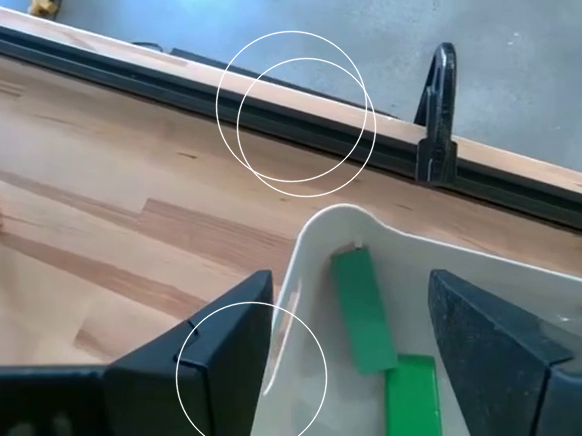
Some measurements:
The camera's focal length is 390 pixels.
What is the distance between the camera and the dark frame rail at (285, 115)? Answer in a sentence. The range from the camera to the dark frame rail at (285, 115) is 288 millimeters.
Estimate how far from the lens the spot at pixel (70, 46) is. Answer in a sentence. The estimated depth of the spot at pixel (70, 46) from the camera is 329 millimeters.
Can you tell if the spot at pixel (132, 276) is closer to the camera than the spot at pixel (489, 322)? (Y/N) N
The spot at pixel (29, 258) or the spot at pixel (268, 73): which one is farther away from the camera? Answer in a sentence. Ranking the spot at pixel (29, 258) and the spot at pixel (268, 73) by depth, the farther comes out as the spot at pixel (268, 73).
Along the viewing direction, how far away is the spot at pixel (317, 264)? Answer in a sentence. The camera depth at the spot at pixel (317, 264) is 251 millimeters.
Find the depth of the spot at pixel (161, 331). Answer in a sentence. In camera coordinates, the spot at pixel (161, 331) has a depth of 274 millimeters.
